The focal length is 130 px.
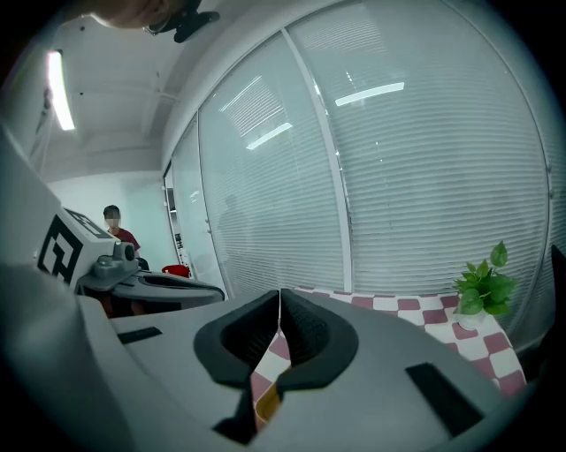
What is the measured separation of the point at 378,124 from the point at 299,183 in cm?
39.6

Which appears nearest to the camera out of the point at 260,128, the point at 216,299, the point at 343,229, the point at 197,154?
the point at 216,299

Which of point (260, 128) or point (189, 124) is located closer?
point (260, 128)

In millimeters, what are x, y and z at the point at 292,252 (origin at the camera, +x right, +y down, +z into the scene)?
(45, 143, 666)

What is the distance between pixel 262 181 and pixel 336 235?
0.46 m

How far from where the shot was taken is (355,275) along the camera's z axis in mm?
508

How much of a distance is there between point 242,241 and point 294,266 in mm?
397

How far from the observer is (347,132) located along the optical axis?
0.43 meters

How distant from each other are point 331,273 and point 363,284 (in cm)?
15.1

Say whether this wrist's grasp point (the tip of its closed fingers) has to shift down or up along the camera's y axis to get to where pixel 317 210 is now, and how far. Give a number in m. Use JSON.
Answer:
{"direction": "up", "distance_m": 0.109}

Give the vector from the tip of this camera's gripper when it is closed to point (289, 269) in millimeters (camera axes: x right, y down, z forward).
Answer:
(40, 194, 587)

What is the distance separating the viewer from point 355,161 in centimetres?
43.7

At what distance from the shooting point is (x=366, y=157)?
0.41 metres

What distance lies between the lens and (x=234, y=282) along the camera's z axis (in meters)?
1.04

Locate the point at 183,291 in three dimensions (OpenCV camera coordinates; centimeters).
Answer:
(-9.2, 6.3, 9.9)

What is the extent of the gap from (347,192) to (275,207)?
348 mm

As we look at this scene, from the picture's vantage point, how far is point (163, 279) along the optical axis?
0.12 m

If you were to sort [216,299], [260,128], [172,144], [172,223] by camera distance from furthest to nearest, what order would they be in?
[172,223]
[172,144]
[260,128]
[216,299]

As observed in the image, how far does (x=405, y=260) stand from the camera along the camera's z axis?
0.39 meters

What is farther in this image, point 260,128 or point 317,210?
point 260,128

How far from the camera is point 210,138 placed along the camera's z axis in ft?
3.02

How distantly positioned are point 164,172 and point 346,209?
3118mm

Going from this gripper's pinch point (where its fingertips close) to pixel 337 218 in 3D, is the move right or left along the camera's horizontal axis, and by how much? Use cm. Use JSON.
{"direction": "right", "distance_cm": 22.4}

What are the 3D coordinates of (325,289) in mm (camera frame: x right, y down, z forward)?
(204, 315, 589)

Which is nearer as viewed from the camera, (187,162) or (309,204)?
(309,204)

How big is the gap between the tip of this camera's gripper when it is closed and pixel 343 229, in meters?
0.44

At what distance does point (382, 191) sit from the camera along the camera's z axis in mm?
405
